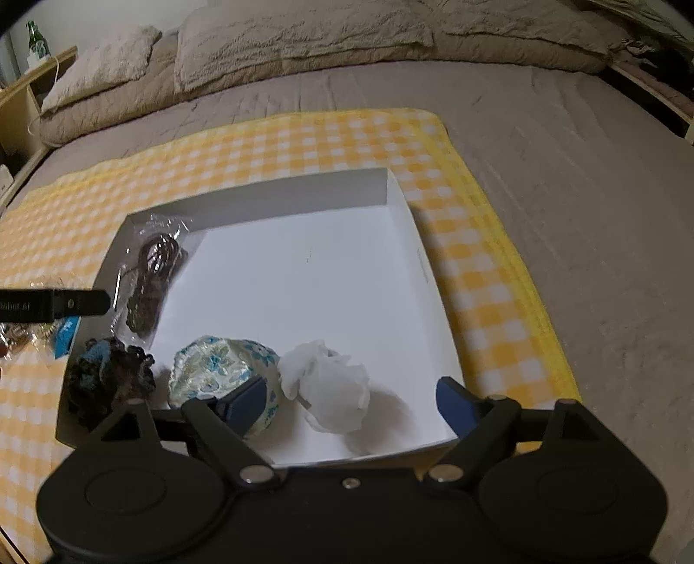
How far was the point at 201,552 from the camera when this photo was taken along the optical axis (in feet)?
0.11

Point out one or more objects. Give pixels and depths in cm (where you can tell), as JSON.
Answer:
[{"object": "crumpled white cloth", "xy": [329, 391], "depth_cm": 18.8}, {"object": "bagged dark cord", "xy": [153, 278]}, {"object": "white shallow box", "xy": [408, 225], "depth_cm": 27.3}, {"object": "dark crocheted scrunchie", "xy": [109, 377], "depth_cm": 19.0}, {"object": "green bottle", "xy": [36, 40]}, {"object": "grey-brown bed", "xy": [584, 195], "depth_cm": 35.8}]

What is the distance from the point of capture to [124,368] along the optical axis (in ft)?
0.67

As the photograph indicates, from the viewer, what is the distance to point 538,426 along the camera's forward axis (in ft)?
0.26

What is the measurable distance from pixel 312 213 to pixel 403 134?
0.730 ft

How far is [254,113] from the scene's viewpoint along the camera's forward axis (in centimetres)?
52.2

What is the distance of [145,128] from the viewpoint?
569 millimetres

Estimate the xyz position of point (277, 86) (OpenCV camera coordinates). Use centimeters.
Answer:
(-17.5, -49.1, 60.5)

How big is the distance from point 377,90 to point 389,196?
395 millimetres

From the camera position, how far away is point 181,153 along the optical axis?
457 mm

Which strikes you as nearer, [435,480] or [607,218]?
[435,480]

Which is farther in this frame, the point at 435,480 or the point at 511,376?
the point at 511,376

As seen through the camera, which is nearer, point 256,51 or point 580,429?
point 580,429

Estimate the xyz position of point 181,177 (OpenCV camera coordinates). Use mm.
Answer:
(-264, -191, 418)

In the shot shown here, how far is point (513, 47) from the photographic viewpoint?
2.123 feet

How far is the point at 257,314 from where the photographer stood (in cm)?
27.6

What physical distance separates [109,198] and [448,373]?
571 millimetres

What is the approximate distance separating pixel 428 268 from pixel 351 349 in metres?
0.09
